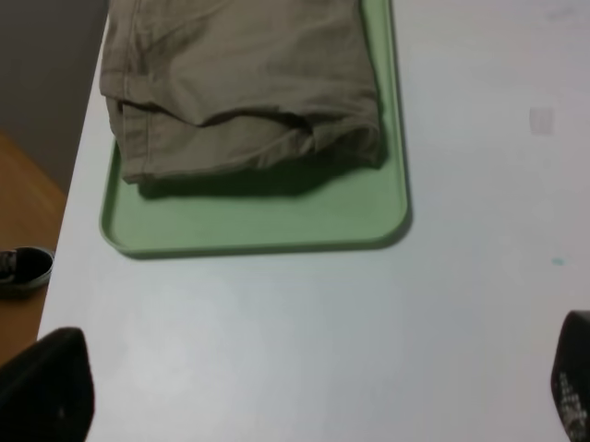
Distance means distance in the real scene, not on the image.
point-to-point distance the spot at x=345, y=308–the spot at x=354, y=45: 237 mm
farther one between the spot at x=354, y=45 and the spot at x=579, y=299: the spot at x=354, y=45
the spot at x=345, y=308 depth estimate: 436 mm
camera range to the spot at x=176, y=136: 484 mm
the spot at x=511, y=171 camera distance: 477 mm
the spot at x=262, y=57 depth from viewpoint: 485 mm
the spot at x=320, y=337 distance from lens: 428 mm
